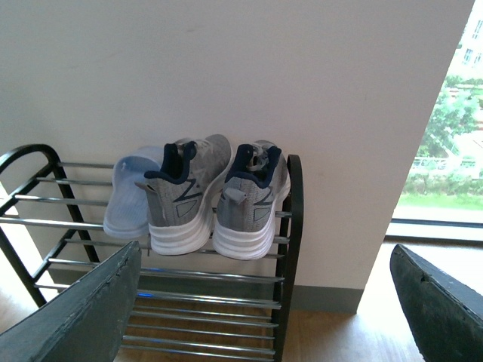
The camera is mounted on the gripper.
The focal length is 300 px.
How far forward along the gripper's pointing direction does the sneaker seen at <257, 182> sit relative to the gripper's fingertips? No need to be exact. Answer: The sneaker seen at <257, 182>: 221 mm.
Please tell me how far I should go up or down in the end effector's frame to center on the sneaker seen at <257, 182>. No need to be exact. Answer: It's 100 mm down.
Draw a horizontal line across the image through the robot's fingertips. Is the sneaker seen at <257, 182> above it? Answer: Yes.
